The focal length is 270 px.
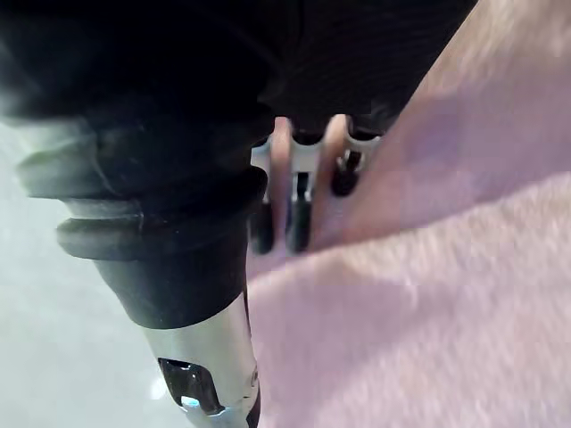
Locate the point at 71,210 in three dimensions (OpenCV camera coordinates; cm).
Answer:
(-4.7, -0.3, 6.1)

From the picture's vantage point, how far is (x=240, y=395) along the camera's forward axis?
9.6 centimetres

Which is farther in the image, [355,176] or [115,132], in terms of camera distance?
[355,176]

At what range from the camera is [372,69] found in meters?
0.07

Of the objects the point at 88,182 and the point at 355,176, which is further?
the point at 355,176

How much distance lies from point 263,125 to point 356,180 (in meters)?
0.11

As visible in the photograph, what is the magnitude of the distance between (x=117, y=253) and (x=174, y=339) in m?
0.03

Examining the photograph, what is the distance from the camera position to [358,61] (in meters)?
0.07

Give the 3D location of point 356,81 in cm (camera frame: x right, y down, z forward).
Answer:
(2.3, -4.1, 7.7)

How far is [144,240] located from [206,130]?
0.03m

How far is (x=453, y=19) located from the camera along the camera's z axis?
64 mm

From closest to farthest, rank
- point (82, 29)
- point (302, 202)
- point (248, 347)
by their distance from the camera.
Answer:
point (82, 29), point (248, 347), point (302, 202)

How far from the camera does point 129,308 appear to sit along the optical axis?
0.238 ft

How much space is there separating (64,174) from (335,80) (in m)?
0.07

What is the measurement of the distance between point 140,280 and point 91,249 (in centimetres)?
1.3

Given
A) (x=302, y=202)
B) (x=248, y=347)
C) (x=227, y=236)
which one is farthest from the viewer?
(x=302, y=202)

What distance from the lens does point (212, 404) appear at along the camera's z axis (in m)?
0.09

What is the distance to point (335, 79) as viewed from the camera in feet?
0.25

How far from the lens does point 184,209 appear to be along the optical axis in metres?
0.06

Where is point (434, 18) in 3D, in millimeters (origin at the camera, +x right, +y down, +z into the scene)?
(37, -48, 62)

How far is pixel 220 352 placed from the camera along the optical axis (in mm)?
86

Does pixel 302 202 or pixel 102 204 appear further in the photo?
pixel 302 202
